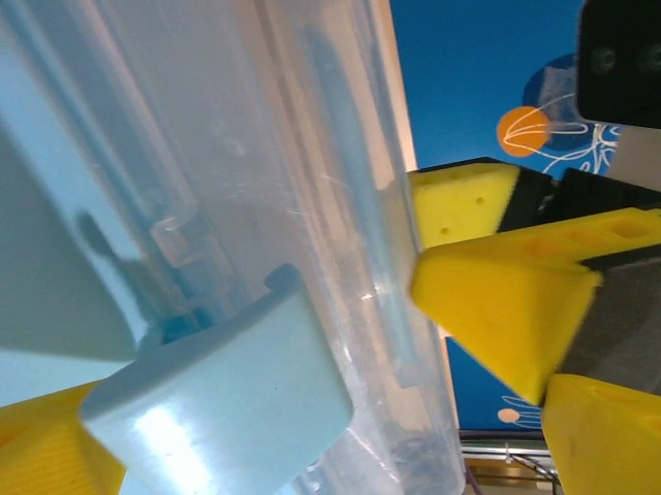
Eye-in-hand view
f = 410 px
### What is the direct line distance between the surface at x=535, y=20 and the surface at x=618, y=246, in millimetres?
463 millimeters

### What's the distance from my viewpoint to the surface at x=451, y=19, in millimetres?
455 millimeters

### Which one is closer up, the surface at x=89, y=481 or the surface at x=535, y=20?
The surface at x=89, y=481

